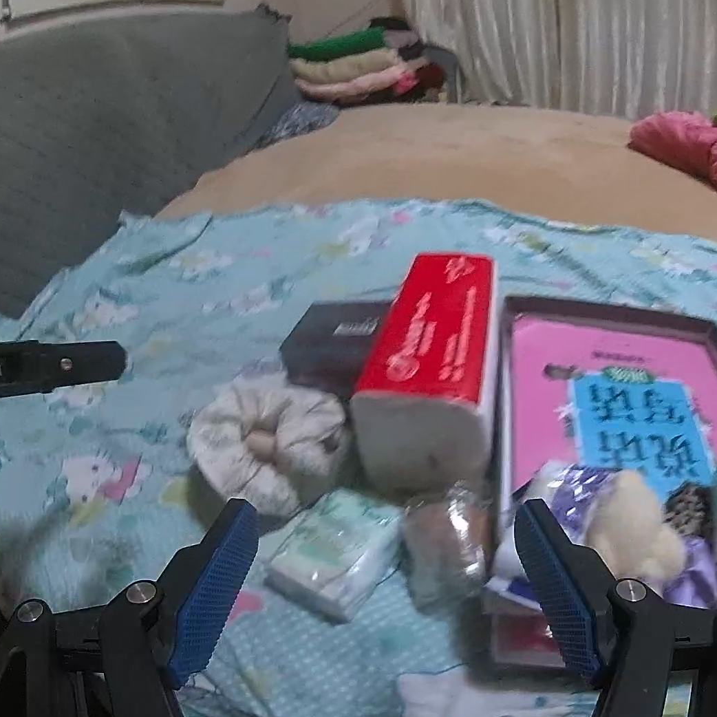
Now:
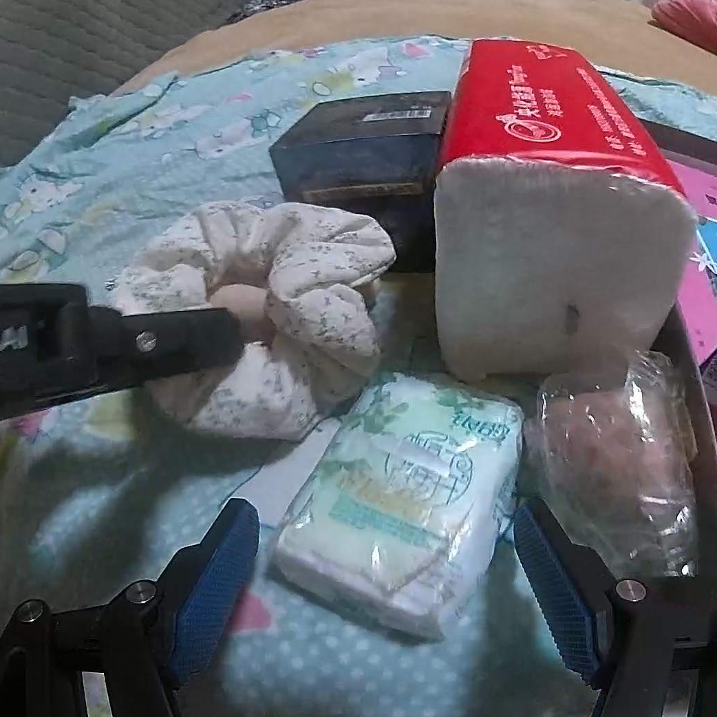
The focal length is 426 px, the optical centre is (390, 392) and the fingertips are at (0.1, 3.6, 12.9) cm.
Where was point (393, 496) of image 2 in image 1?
[327, 545]
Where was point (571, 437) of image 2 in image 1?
[418, 524]
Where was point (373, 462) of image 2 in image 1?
[321, 529]
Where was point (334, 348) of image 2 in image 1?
[307, 474]
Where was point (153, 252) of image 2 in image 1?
[211, 414]
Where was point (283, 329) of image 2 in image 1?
[281, 464]
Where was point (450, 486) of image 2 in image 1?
[354, 543]
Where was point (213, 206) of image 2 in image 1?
[245, 387]
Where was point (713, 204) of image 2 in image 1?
[597, 359]
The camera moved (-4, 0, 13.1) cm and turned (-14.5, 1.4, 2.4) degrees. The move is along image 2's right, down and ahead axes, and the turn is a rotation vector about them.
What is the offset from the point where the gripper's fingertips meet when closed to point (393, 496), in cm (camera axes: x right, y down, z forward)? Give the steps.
In image 1: (327, 545)
Lens distortion: small
With the camera's turn undone = (327, 545) rotated by (14.5, -1.4, -2.4) degrees = (324, 434)
Disparity in x = 324 - 393 = -69 px
Pixels from centre = 324 - 390 = -66 px
Depth = (focal length · move right - pixels from centre · move ahead) / disparity = (426 · (-4) - (-66) · 13.1) / (-69) = (-1704 - (-864.6)) / (-69) = -839.4 / (-69) = 12.2 cm
Right of the camera = (x - centre x) · depth / focal length = (393 - 390) · 12.2 / 426 = 0.1 cm
Down from the camera = (y - centre y) · depth / focal length = (496 - 392) · 12.2 / 426 = 3.0 cm
Offset = (right, down, depth) - fingertips = (0.1, 3.0, 12.2) - (0.1, 3.6, 12.9) = (0.0, -0.6, -0.7) cm
Between the fingers? yes
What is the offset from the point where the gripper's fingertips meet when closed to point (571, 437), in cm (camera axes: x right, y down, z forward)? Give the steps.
In image 1: (418, 524)
Lens distortion: small
With the camera's turn undone = (418, 524) rotated by (14.5, -1.4, -2.4) degrees = (410, 411)
Disparity in x = 410 - 571 = -161 px
Pixels from centre = 410 - 390 = 20 px
Depth = (focal length · move right - pixels from centre · move ahead) / disparity = (426 · (-4) - 20 · 13.1) / (-161) = (-1704 - 262) / (-161) = -1966 / (-161) = 12.2 cm
Right of the camera ≈ 5.5 cm
Down from the camera ≈ 1.4 cm
Offset = (right, down, depth) - fingertips = (5.5, 1.4, 12.2) - (0.1, 3.6, 12.9) = (5.4, -2.2, -0.7) cm
Between the fingers? no
